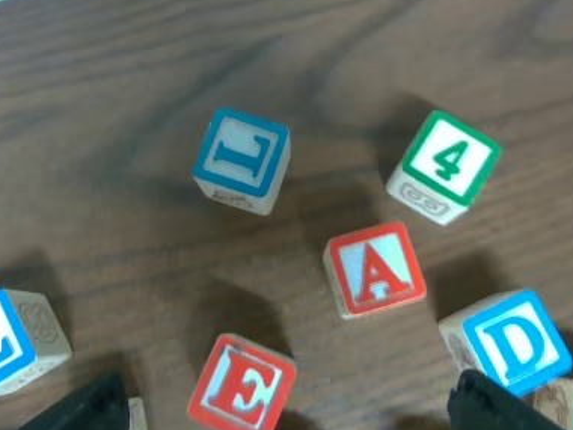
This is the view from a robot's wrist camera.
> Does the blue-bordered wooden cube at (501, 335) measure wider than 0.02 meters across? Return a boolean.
True
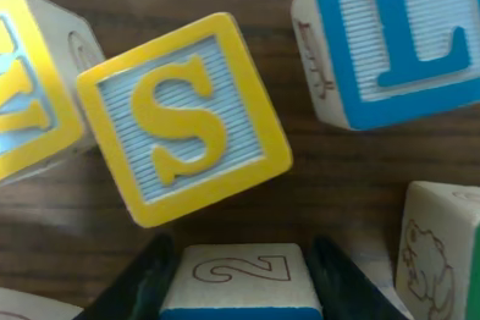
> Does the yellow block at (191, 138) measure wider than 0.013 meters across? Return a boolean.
True
